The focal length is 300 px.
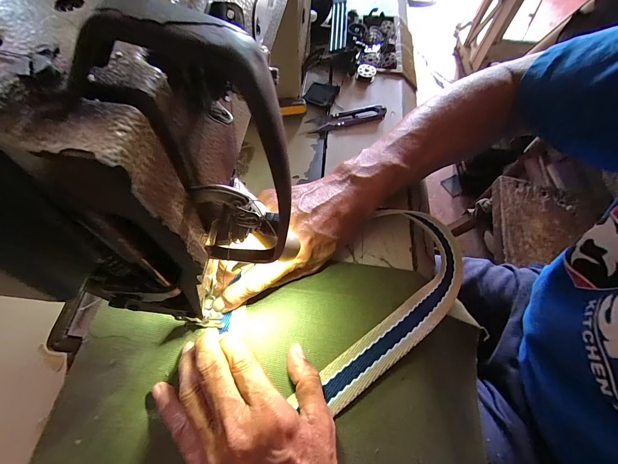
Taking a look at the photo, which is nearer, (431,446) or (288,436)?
(288,436)

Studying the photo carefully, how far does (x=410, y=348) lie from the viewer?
24.0cm

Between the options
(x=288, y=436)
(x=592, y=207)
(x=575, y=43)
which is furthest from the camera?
(x=592, y=207)

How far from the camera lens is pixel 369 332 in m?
0.243

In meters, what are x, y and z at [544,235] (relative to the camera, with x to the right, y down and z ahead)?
(0.511, 0.007, 0.676)

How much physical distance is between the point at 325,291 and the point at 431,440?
134 millimetres

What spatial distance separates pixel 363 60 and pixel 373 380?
1.324ft

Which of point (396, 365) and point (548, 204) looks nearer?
point (396, 365)

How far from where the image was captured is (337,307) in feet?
0.854

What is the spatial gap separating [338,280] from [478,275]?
28.3 centimetres

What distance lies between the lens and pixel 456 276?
277 millimetres

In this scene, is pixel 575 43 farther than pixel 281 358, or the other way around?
pixel 575 43

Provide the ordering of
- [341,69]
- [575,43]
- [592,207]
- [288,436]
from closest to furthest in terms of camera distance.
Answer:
1. [288,436]
2. [575,43]
3. [341,69]
4. [592,207]

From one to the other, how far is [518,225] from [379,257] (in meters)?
0.557

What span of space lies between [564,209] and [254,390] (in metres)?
0.834

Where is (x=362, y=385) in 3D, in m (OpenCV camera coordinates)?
(0.040, 0.116, 0.229)

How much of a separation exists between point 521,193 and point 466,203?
1.697 ft

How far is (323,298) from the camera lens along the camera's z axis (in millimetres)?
263

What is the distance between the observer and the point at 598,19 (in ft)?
2.770

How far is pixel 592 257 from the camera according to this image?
0.900 feet

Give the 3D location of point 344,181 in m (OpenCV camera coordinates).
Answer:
(0.031, -0.045, 0.262)

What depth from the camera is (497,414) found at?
1.148 ft

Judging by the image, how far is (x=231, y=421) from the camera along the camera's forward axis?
0.561 feet
